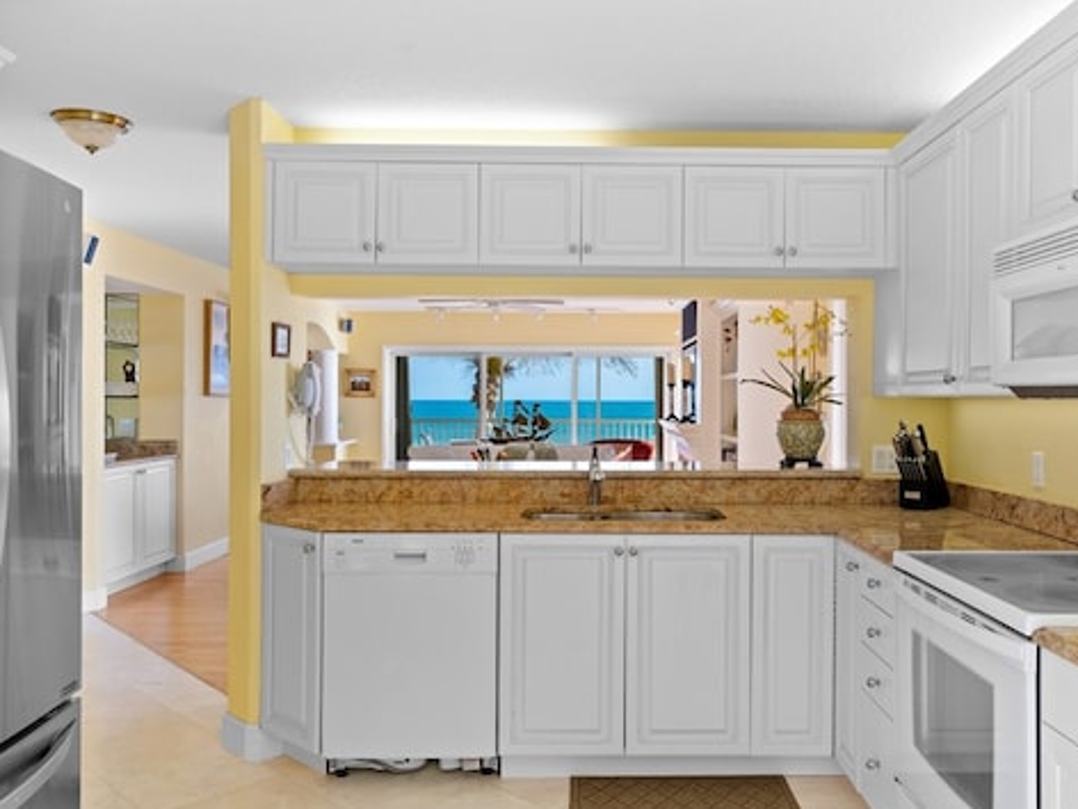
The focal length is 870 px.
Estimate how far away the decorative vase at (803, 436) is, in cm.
361.9
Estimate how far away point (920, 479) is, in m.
3.340
